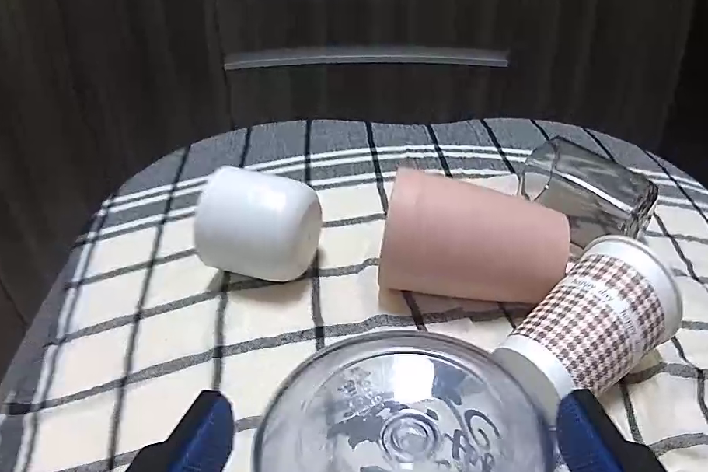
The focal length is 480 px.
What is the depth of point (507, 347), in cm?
21.5
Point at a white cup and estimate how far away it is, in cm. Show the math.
Location: (257, 224)
Edges: (247, 276), (267, 173)
Size in pixels = √((267 − 247)² + (276 − 173)²) = 105 px
Physical size ≈ 6.4 cm
Depth = focal length × physical size / size in pixels = 480 × 6.4 / 105 = 29.3 cm
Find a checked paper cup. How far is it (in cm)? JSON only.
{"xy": [595, 321], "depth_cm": 20.9}
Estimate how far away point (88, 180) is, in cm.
97.4
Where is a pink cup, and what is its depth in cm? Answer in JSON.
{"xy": [471, 243], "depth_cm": 25.6}
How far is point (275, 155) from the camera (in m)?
0.44
